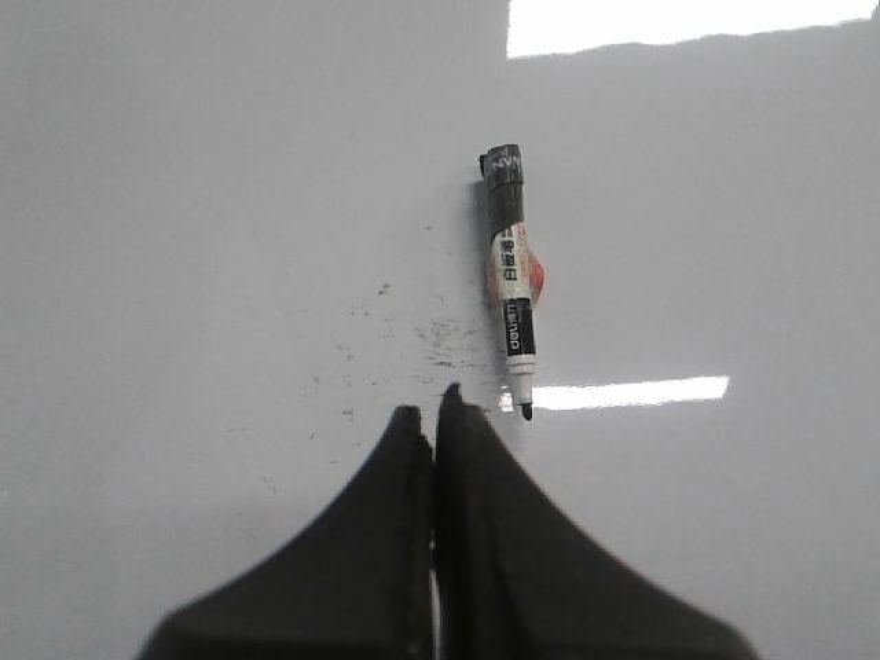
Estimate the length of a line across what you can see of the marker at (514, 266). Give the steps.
True span ≈ 13.6 cm
Edges: (506, 145), (526, 419)
Span in pixels = √((526 − 506)² + (419 − 145)²) = 275 px
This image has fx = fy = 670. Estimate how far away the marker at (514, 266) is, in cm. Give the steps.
Distance = focal length × true span / span in pixels = 670 × 13.6 / 275 = 33.1 cm
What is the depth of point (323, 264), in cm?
35.8
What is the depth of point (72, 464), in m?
0.339
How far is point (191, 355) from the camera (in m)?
0.349
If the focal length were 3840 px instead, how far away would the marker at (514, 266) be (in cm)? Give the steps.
Distance = focal length × true span / span in pixels = 3840 × 13.6 / 275 = 189.9 cm
